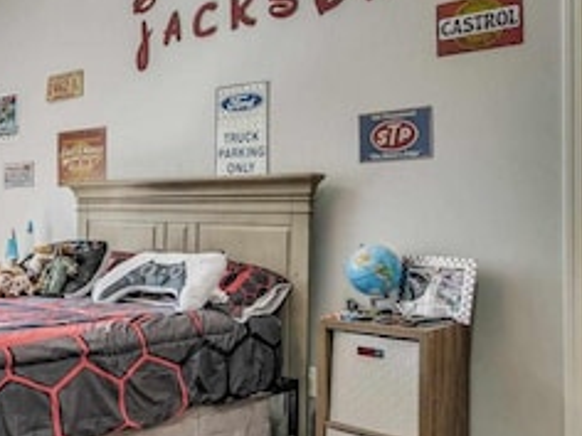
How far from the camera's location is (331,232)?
341 cm

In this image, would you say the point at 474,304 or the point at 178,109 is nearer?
the point at 474,304

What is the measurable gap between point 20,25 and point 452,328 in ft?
10.2

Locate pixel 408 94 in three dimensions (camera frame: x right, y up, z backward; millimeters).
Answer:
(420, 465, -3262)

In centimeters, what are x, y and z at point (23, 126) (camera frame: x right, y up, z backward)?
(-158, 54, -454)

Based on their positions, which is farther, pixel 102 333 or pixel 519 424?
pixel 519 424

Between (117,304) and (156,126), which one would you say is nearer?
(117,304)

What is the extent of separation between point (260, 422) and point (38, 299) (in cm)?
109

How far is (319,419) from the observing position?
2.96 meters

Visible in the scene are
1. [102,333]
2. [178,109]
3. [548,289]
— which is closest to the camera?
[102,333]

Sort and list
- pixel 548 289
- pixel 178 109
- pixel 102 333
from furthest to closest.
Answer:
pixel 178 109 → pixel 548 289 → pixel 102 333

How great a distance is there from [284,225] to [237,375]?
709 millimetres

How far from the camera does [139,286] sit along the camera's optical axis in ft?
10.7

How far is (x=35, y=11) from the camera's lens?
4512mm

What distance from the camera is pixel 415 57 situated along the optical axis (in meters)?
3.25

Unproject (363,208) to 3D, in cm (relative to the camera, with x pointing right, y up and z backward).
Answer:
(27, 3, -334)

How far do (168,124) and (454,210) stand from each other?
148 centimetres

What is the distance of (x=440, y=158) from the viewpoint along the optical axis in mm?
3178

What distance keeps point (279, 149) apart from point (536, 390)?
4.60 feet

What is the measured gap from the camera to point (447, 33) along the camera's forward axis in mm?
3183

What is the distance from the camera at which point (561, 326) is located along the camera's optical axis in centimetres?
292

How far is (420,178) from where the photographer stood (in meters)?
3.22

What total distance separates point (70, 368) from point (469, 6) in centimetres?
195
